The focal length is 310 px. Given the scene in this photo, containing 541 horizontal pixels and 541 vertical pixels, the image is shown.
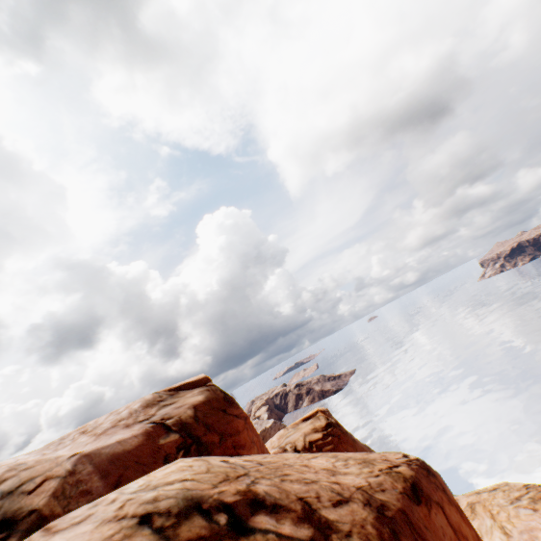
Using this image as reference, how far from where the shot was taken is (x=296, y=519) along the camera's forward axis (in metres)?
5.89

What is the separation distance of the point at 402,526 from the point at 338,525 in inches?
73.4

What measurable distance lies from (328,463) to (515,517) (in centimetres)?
1080

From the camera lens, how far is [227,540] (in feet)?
16.8

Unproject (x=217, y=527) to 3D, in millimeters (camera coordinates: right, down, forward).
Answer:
(-922, 4524, 5343)

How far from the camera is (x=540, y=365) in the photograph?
5694cm

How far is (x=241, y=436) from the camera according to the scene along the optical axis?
1377 centimetres

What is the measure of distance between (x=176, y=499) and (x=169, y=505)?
190mm

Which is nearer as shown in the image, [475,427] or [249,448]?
[249,448]

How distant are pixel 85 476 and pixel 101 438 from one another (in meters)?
3.00

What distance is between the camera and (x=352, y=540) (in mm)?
5608

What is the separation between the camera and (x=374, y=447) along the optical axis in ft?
203

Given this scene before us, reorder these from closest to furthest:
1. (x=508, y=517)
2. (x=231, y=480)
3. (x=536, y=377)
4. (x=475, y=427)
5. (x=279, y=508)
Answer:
(x=279, y=508) < (x=231, y=480) < (x=508, y=517) < (x=475, y=427) < (x=536, y=377)

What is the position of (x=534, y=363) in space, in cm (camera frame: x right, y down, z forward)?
(5291, 1881, 5885)

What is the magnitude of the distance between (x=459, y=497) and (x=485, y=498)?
4.39ft

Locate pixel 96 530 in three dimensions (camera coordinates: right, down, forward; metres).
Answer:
(-2.85, 4.32, 5.12)

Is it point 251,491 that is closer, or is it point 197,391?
point 251,491

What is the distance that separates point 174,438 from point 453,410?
65.2 meters

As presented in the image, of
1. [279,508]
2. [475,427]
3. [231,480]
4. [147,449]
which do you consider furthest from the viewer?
[475,427]

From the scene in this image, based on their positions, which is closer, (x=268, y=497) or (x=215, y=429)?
(x=268, y=497)

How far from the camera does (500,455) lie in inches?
1591

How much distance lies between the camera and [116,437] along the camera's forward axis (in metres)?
11.6

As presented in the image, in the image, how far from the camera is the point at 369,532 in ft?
19.4
